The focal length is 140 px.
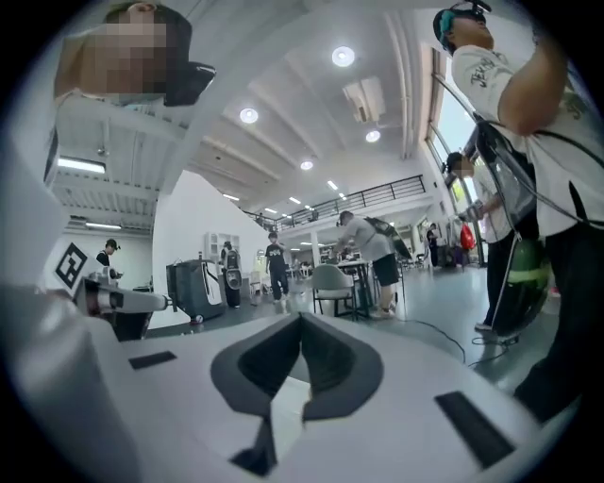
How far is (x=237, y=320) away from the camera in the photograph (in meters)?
2.151

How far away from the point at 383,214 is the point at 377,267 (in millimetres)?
4483

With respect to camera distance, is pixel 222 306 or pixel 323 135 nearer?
pixel 222 306

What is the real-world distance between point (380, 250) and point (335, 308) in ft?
3.174

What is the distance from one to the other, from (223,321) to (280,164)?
7.326 meters

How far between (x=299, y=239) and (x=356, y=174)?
4.251 m

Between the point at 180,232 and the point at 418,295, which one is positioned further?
the point at 180,232

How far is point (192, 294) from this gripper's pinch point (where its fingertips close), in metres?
2.699

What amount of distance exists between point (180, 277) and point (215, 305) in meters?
0.794

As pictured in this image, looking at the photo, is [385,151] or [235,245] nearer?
[235,245]

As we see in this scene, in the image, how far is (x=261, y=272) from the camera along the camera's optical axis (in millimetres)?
4528

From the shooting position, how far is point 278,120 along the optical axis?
172.08 inches

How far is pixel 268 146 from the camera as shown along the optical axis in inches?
221.53

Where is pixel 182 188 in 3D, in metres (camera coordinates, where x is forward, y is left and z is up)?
(2.795, 3.087, 1.396)

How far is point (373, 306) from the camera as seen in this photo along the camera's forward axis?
6.573 feet

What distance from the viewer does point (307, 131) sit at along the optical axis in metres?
4.970

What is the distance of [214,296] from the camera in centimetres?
223.8

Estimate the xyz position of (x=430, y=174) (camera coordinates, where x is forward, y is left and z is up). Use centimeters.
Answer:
(372.5, -443.6, 245.0)

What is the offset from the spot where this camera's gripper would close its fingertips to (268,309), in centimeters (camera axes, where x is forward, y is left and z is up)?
(256.9, 73.1, -129.6)

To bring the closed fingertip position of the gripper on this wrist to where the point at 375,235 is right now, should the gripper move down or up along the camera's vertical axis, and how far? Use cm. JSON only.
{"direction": "up", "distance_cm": 15.2}

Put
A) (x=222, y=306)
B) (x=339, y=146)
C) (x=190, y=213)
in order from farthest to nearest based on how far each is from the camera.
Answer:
(x=339, y=146), (x=190, y=213), (x=222, y=306)

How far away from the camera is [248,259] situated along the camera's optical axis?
4337 millimetres

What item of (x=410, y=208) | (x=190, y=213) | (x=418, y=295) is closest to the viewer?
(x=418, y=295)

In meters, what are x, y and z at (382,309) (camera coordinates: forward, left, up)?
(1.603, -1.004, -0.860)

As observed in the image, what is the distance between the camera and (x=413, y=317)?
4.378 feet

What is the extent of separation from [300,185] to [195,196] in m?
5.530

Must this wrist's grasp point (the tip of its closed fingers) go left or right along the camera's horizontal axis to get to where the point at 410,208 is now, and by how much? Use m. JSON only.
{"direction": "right", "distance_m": 4.080}
